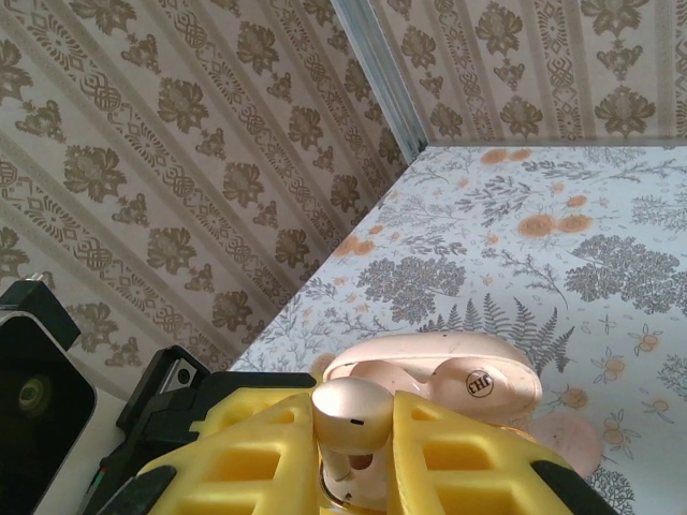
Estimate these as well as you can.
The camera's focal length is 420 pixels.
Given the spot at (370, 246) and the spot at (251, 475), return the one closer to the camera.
The spot at (251, 475), by the look of it.
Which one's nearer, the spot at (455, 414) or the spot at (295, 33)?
Closer: the spot at (455, 414)
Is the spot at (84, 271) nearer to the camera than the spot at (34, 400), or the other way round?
The spot at (34, 400).
